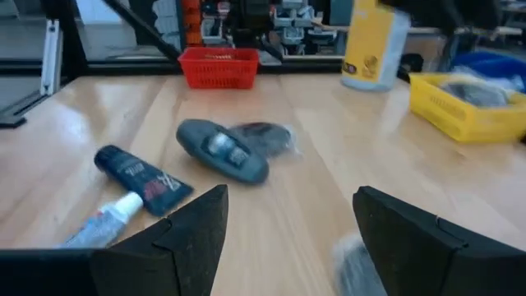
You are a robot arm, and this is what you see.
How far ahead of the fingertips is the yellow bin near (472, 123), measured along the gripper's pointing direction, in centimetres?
24.1 cm.
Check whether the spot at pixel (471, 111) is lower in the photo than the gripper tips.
No.
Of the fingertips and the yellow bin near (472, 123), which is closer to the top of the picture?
The yellow bin near (472, 123) is nearer the top of the picture than the fingertips.
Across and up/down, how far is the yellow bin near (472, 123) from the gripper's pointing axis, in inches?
You'd move 10.3 in right and 1.4 in down.
